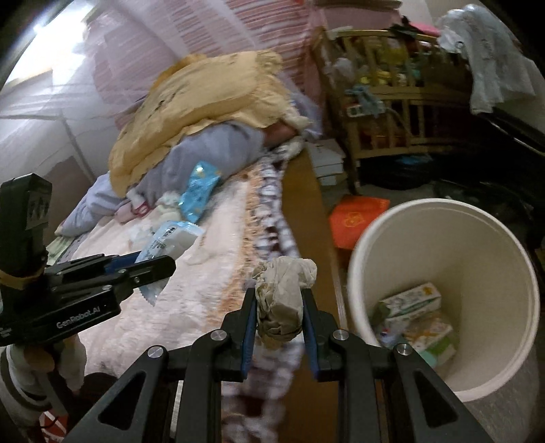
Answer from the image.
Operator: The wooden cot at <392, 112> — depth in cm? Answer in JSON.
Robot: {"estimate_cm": 70.1}
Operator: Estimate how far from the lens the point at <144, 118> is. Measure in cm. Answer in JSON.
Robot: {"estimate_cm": 47.5}
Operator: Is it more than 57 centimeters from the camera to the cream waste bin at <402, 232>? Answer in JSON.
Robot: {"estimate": false}
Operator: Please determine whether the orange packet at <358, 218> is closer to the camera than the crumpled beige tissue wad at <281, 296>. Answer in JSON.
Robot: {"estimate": false}
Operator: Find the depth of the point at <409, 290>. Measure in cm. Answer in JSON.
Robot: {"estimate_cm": 34.8}
